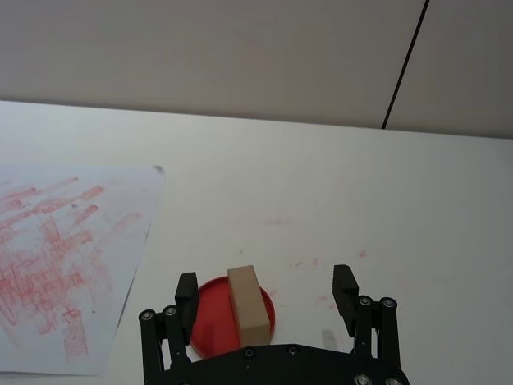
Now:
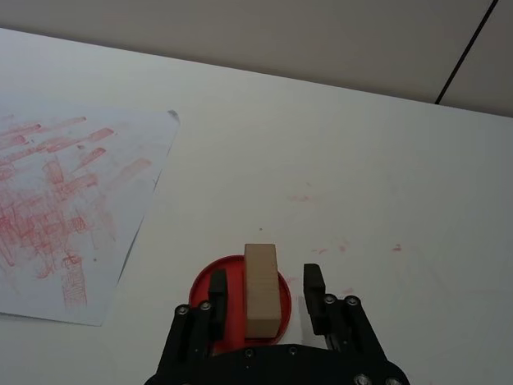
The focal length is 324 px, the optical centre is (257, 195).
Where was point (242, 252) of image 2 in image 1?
[226, 276]
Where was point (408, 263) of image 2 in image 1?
[370, 268]
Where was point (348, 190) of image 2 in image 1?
[313, 213]
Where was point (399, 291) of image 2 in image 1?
[364, 293]
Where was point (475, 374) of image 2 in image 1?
[433, 353]
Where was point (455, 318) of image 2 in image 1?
[413, 310]
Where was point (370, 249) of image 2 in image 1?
[337, 261]
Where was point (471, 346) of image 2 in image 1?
[428, 331]
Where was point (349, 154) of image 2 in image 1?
[311, 182]
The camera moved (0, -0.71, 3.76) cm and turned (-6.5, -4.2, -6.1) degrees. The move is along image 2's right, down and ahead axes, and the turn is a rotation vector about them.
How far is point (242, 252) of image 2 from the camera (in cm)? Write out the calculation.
Match in image 1: (226, 276)
Lens distortion: small
Corrected for the turn = (226, 276) rotated by (6.5, 4.2, 6.1) degrees = (244, 235)
Disparity in y = 235 − 252 = -17 px
Pixels from centre = 235 − 195 = 40 px
Depth = (focal length × move down − pixels from centre × move ahead) ÷ disparity = (324 × (-0.71) − 40 × 3.76) ÷ (-17) = (-230.04 − 150.4) ÷ (-17) = -380.44 ÷ (-17) = 22.4 cm
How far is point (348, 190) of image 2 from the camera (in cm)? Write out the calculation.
Match in image 1: (313, 213)
Lens distortion: small
Corrected for the turn = (313, 213) rotated by (6.5, 4.2, 6.1) degrees = (337, 183)
Disparity in x = 337 − 348 = -11 px
Pixels from centre = 337 − 257 = 80 px
Depth = (focal length × move right − pixels from centre × move ahead) ÷ disparity = (324 × 0 − 80 × 3.76) ÷ (-11) = (0 − 300.8) ÷ (-11) = -300.8 ÷ (-11) = 27.3 cm
